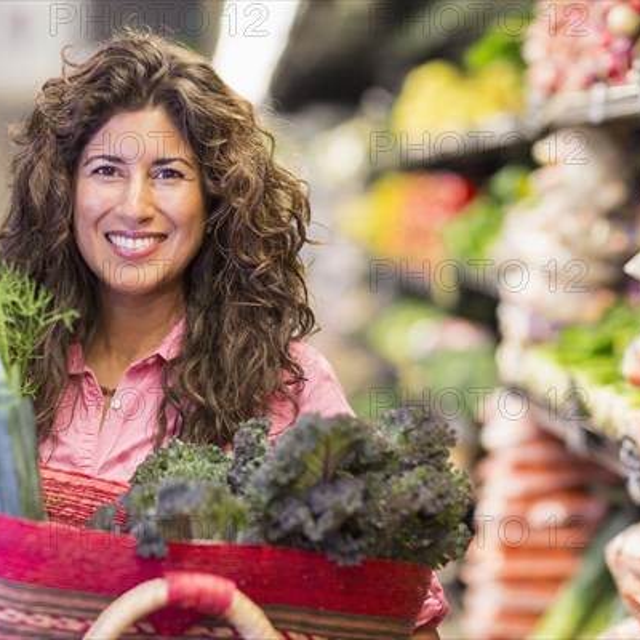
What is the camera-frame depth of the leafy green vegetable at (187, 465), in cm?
185.4
